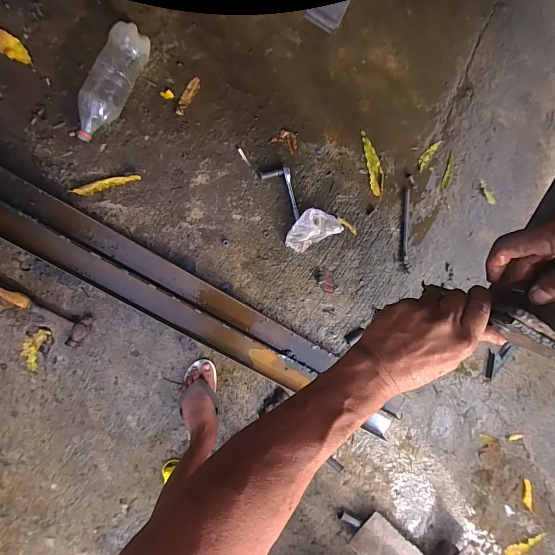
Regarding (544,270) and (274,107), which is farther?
(274,107)

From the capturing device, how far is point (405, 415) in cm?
102.7

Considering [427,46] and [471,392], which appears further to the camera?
[471,392]

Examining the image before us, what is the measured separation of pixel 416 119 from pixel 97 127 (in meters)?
0.874

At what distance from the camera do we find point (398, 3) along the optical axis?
0.924 m

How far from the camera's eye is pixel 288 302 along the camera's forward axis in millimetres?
952

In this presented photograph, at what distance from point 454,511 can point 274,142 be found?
4.232 ft

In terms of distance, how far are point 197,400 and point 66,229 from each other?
54.0 centimetres

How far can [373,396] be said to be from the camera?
0.974 feet

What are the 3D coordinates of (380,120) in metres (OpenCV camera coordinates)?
(0.303, -0.463, 0.963)

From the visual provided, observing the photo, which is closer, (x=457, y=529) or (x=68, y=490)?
(x=68, y=490)

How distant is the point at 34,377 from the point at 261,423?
873mm

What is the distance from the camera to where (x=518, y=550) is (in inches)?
43.79

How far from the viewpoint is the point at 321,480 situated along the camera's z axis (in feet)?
3.236

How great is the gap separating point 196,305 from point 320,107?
651 mm

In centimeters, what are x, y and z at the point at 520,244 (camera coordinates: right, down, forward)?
(21.1, -2.8, 28.4)

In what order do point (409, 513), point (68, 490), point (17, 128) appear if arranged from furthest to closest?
point (409, 513)
point (68, 490)
point (17, 128)

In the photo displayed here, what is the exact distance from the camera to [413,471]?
3.398ft

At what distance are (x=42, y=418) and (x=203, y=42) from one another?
108.6cm

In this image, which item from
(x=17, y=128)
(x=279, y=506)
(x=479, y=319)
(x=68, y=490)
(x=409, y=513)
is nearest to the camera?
(x=279, y=506)

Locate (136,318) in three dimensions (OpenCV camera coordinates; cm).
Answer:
(-37.7, 10.9, 87.7)

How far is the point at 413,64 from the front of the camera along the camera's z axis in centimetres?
96.3

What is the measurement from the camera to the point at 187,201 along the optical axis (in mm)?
876
